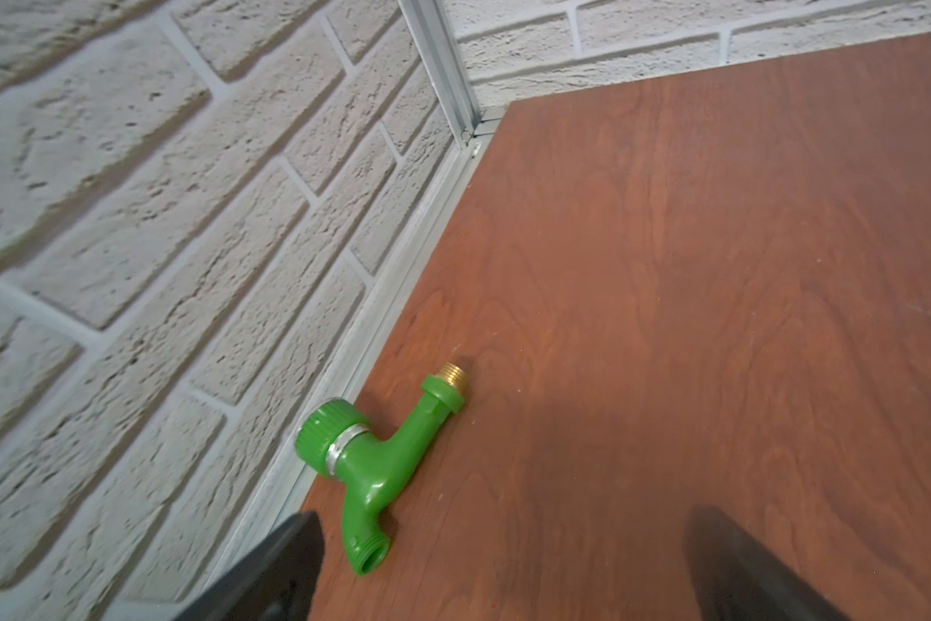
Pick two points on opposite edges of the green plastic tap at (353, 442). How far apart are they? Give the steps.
Actual size: about 7.2 cm
Opposite edges: (307, 419), (414, 473)
Apparent size = sqrt((414 - 307)^2 + (473 - 419)^2) = 120 px
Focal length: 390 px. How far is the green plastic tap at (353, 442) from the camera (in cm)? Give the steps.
Distance from the camera = focal length * actual size / apparent size = 390 * 7.2 / 120 = 23.4 cm
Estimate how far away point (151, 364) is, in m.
0.234
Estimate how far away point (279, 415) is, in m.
0.307
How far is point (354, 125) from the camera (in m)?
0.353
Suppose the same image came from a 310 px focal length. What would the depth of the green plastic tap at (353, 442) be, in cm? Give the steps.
Distance from the camera = focal length * actual size / apparent size = 310 * 7.2 / 120 = 18.6 cm
